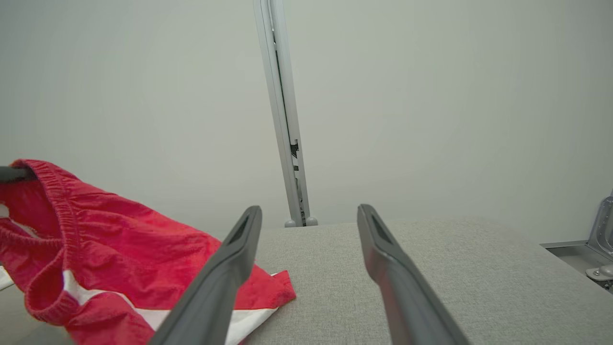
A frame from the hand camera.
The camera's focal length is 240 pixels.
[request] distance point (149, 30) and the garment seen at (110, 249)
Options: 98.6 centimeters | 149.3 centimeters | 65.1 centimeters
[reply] 65.1 centimeters
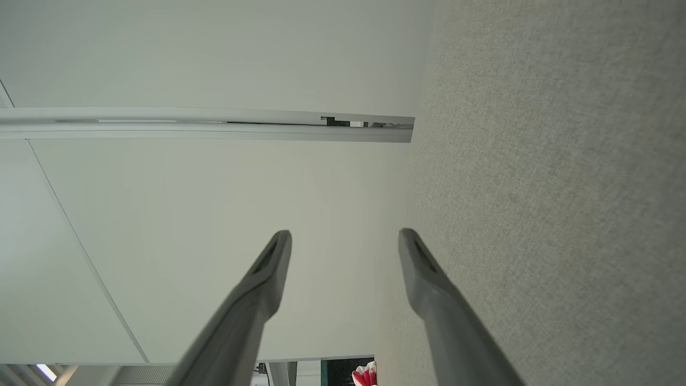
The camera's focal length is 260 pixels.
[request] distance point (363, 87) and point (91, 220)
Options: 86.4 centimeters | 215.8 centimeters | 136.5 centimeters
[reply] 86.4 centimeters
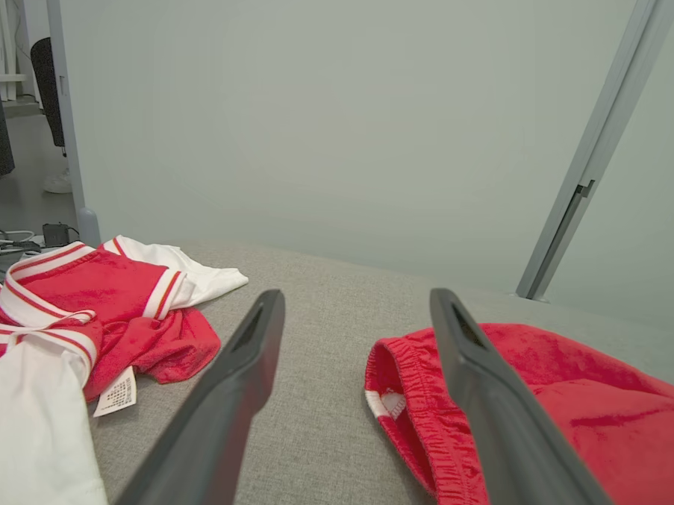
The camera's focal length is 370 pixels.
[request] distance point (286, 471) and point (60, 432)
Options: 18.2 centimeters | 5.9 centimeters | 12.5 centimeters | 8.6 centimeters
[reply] 12.5 centimeters
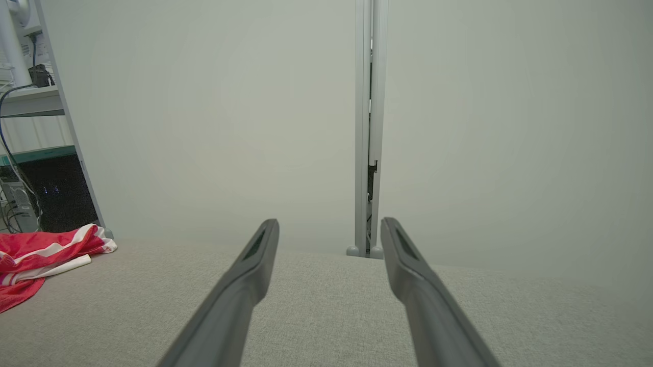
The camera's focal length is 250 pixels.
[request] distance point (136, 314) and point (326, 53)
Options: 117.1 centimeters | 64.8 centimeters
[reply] 64.8 centimeters
